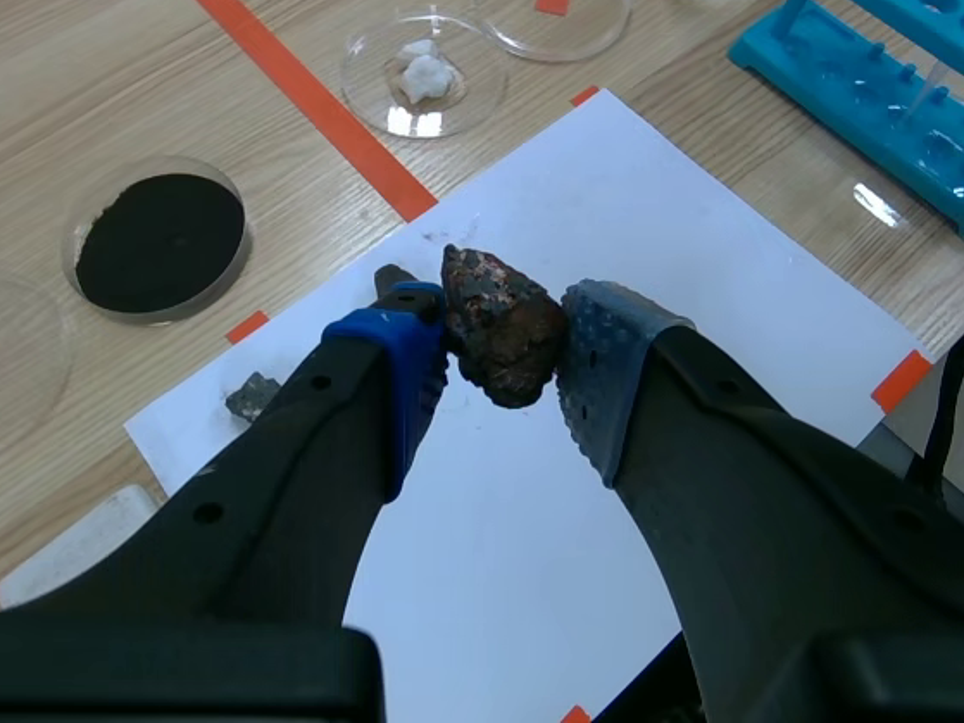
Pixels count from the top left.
1. Does the small rusty-brown mineral at pixel column 506, row 326 measure wider than 4 centimetres across? Write 1 for yes and 0 for no.
0
2. I'm trying to figure out if the small rusty-brown mineral at pixel column 506, row 326 or the white paper at pixel column 511, row 597 is closer to the camera. Which? Tell me briefly.
The small rusty-brown mineral is nearer.
3. How long would a straight line from the white paper at pixel column 511, row 597 to the small rusty-brown mineral at pixel column 506, row 326 be? Round it. Tell me briefly.
That's roughly 16 centimetres.
